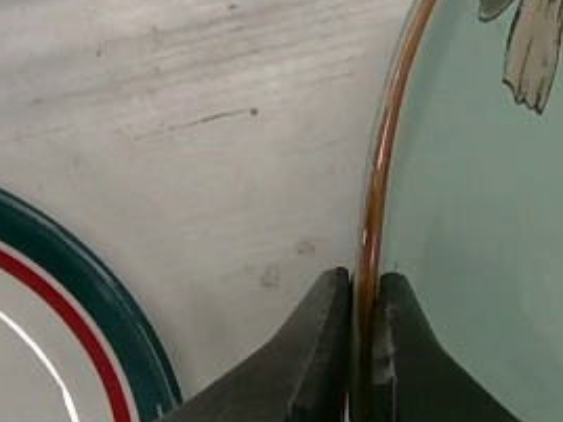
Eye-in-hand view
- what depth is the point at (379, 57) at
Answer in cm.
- 27.6 cm
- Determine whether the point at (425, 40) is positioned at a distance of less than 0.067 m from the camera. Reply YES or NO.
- NO
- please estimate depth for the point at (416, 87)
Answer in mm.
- 149 mm
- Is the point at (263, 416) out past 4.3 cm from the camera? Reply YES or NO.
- YES
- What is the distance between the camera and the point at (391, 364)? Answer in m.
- 0.099 m
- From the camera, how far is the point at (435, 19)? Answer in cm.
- 14.7 cm
